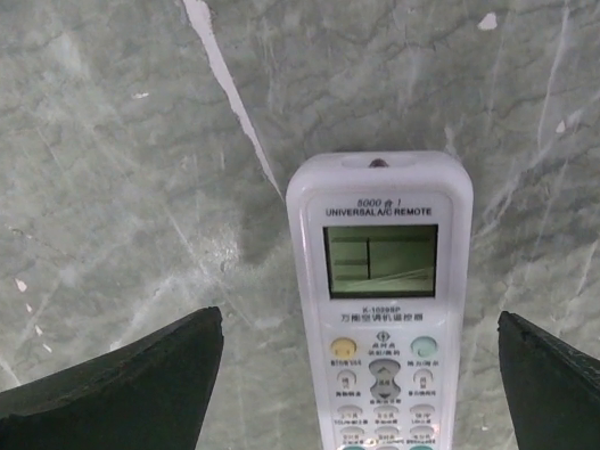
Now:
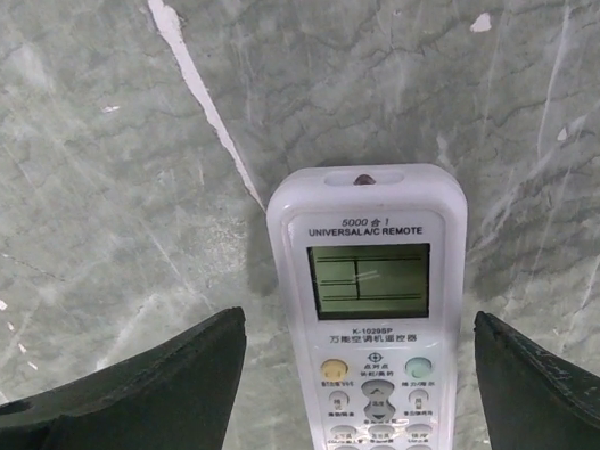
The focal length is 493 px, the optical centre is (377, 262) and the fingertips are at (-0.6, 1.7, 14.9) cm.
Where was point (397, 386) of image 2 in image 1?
[403, 366]
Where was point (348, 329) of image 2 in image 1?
[359, 308]
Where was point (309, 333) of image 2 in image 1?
[321, 311]
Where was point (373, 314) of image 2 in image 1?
[383, 293]
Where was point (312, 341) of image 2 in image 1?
[324, 319]
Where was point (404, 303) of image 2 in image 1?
[412, 283]
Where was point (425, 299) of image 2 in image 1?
[432, 279]
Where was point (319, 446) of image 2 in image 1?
[325, 426]
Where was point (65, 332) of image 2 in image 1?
[81, 314]
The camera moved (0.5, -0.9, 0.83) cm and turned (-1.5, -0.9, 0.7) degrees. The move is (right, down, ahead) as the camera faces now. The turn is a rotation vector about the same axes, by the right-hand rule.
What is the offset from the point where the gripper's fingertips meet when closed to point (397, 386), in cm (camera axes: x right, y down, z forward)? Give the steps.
Same point in image 1: (403, 366)
Lens distortion: small
Corrected for the turn = (403, 366) rotated by (1.5, 0.9, -0.7) degrees = (412, 352)
Shift in y = 352 − 386 = -34 px
Pixels from centre = 352 − 262 = 90 px
Depth = (focal length × move down − pixels from centre × move ahead) / shift = (493 × (-0.9) − 90 × 0.83) / (-34) = (-443.7 − 74.7) / (-34) = -518.4 / (-34) = 15.2 cm
Right of the camera = (x − centre x) × depth / focal length = (397 − 377) × 15.2 / 493 = 0.6 cm
Down from the camera = (y − centre y) × depth / focal length = (386 − 262) × 15.2 / 493 = 3.8 cm
From the fingertips = (right, down, depth) − fingertips = (0.6, 3.8, 15.2) − (-0.6, 1.7, 14.9) = (1.2, 2.1, 0.3) cm
Between the fingers? maybe
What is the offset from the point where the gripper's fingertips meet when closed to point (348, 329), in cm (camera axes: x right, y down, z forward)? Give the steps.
Same point in image 1: (359, 308)
Lens distortion: small
Corrected for the turn = (359, 308) rotated by (1.5, 0.9, -0.7) degrees = (367, 295)
Shift in y = 295 − 329 = -34 px
Pixels from centre = 295 − 262 = 33 px
Depth = (focal length × move down − pixels from centre × move ahead) / shift = (493 × (-0.9) − 33 × 0.83) / (-34) = (-443.7 − 27.39) / (-34) = -471.09 / (-34) = 13.9 cm
Right of the camera = (x − centre x) × depth / focal length = (348 − 377) × 13.9 / 493 = -0.8 cm
Down from the camera = (y − centre y) × depth / focal length = (329 − 262) × 13.9 / 493 = 1.9 cm
From the fingertips = (right, down, depth) − fingertips = (-0.8, 1.9, 13.9) − (-0.6, 1.7, 14.9) = (-0.2, 0.2, -1.0) cm
Between the fingers? yes
